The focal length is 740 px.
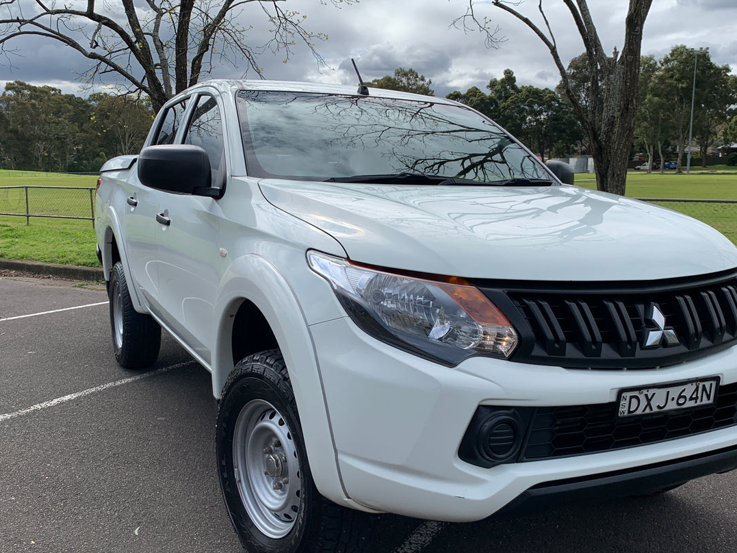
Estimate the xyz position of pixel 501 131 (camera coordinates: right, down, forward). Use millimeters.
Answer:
(777, -845, 4300)

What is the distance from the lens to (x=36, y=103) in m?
72.2

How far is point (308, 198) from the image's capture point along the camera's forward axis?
274cm

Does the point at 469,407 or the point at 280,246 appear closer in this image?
the point at 469,407

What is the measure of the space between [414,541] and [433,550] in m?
0.11

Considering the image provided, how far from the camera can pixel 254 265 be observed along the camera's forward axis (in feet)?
8.76

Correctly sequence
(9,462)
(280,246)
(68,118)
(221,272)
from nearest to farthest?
(280,246) < (221,272) < (9,462) < (68,118)

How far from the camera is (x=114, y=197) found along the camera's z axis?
17.4 feet

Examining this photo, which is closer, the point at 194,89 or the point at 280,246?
the point at 280,246

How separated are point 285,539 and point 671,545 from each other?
161cm

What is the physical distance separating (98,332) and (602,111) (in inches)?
227

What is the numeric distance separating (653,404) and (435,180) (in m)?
1.54

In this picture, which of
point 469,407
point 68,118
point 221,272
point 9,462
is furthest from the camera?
point 68,118

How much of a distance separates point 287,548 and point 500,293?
1.17 metres

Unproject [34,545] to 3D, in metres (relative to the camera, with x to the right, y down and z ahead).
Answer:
(-1.33, 1.08, 2.93)

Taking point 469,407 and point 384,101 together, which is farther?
point 384,101

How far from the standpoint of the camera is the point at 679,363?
7.57 ft

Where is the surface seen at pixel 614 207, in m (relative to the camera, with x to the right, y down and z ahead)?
(1.01, -0.29, 3.02)

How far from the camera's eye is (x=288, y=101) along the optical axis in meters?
3.82

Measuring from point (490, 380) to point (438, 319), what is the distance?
0.24 metres

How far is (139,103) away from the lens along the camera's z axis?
1229 cm

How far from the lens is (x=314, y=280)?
2333 mm

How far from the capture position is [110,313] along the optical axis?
5.76m
